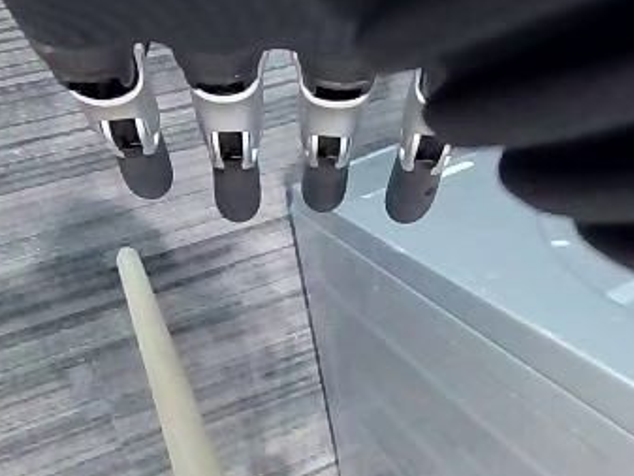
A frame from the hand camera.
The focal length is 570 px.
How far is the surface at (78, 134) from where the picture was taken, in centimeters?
56.8 cm
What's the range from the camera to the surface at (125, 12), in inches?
3.4 in
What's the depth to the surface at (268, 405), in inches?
31.5 in
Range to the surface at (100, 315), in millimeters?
655 mm
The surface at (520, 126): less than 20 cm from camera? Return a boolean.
True
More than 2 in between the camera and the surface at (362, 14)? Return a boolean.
True
